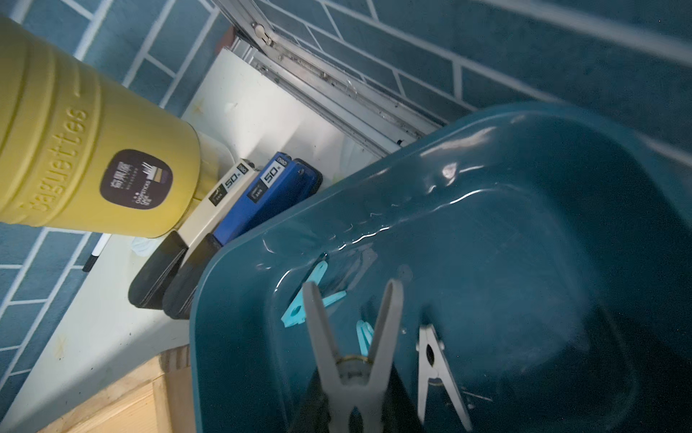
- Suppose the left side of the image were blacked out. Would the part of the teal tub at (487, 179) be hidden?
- No.
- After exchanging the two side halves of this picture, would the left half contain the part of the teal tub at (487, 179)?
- Yes.
